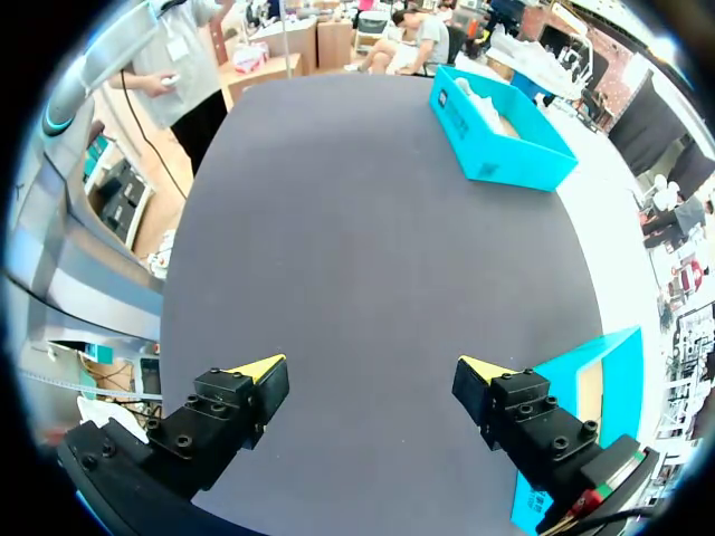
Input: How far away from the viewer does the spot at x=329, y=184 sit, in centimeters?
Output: 42.8 cm.
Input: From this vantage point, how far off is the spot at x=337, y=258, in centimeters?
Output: 37.6 cm.
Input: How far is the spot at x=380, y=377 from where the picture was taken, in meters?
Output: 0.318 m.
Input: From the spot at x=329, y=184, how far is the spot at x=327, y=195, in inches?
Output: 1.1 in.
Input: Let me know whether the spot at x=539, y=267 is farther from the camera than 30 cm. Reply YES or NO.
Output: YES.
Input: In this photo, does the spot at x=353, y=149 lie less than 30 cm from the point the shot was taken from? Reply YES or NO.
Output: NO.
